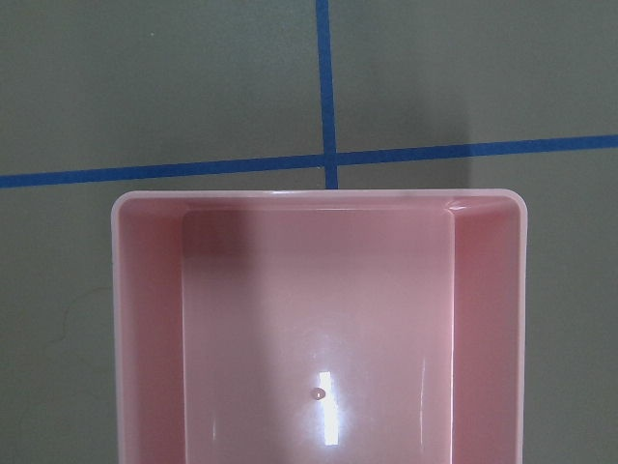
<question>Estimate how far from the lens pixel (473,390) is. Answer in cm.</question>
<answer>Roughly 33.4cm</answer>
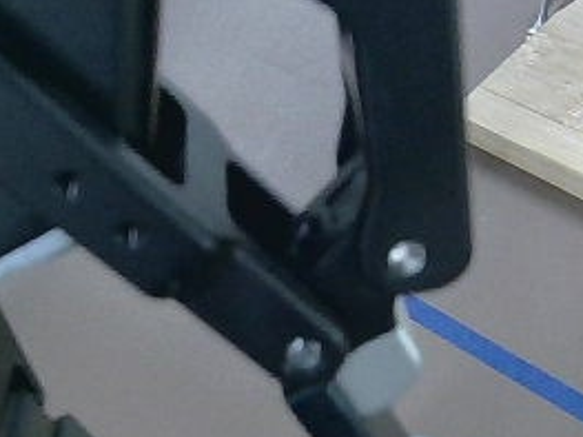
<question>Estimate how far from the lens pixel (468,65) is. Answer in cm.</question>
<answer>Roughly 53.6cm</answer>
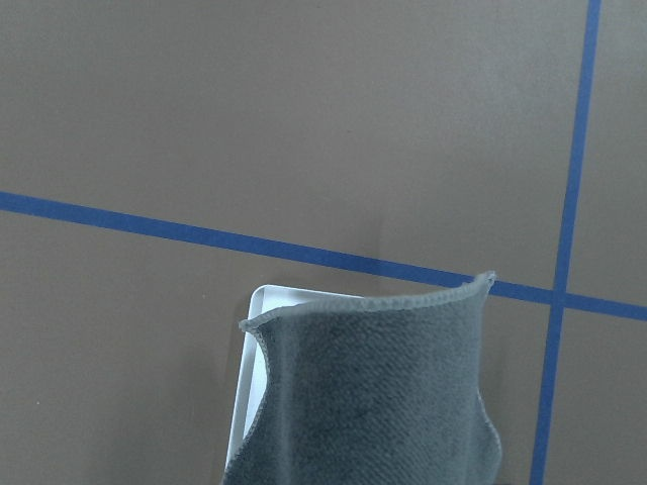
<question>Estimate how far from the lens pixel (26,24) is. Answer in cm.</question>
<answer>Roughly 26.6cm</answer>
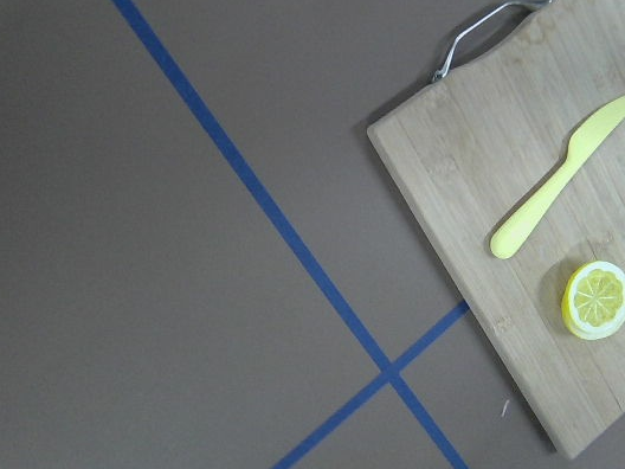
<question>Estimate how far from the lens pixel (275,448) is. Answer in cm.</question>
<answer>Roughly 41.1cm</answer>
